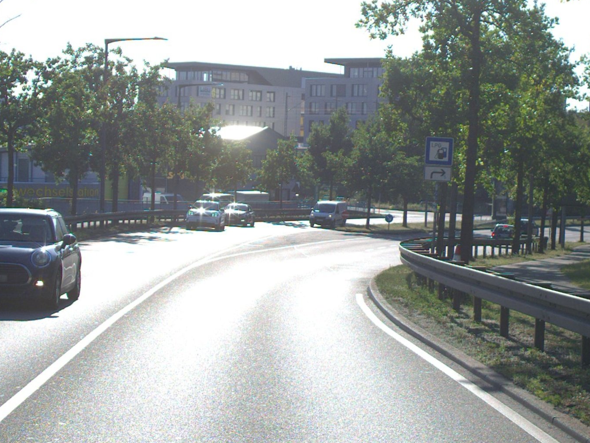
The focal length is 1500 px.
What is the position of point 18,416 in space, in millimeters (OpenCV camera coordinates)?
(-2014, 1406, 10890)

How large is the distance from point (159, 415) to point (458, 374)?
12.2 feet

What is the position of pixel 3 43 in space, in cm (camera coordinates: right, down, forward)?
(-721, -436, 3707)

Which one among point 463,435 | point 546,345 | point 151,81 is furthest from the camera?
point 151,81

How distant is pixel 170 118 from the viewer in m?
74.9

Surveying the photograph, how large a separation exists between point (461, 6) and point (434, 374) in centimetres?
1113

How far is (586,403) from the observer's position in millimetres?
11184

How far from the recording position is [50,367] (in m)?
14.0

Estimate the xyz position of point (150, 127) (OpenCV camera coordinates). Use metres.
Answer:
(-6.95, -4.46, 72.16)

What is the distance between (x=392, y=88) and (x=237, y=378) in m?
23.1

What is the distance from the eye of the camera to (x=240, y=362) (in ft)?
48.4

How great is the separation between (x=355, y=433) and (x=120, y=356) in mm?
5310

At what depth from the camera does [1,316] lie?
64.1 feet

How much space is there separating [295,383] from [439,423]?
250cm

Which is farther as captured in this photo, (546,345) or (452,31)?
(452,31)

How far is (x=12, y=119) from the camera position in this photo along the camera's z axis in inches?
1848

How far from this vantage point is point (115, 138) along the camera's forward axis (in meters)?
66.6

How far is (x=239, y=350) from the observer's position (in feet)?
52.1

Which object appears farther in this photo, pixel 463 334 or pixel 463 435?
pixel 463 334

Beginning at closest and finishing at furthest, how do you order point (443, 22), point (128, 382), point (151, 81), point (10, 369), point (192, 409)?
point (192, 409) → point (128, 382) → point (10, 369) → point (443, 22) → point (151, 81)

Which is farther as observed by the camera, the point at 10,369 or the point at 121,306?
the point at 121,306

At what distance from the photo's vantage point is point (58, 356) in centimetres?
1498

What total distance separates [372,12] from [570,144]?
120 feet
